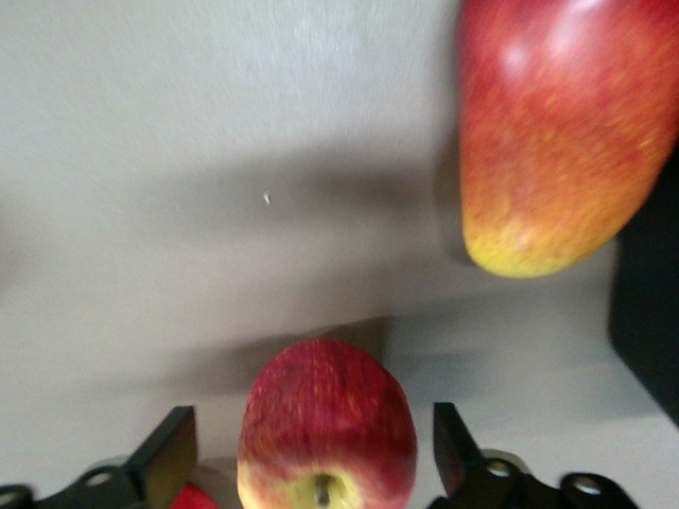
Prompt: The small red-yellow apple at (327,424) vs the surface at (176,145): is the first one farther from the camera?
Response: No.

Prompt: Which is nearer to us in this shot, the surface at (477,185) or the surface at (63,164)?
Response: The surface at (477,185).

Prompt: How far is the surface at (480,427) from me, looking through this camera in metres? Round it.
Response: 0.20 m.

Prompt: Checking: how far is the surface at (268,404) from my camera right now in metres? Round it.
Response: 0.15 m.

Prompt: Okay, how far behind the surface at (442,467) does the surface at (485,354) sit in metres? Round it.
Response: 0.05 m.

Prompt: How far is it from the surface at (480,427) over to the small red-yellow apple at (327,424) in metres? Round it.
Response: 0.10 m.

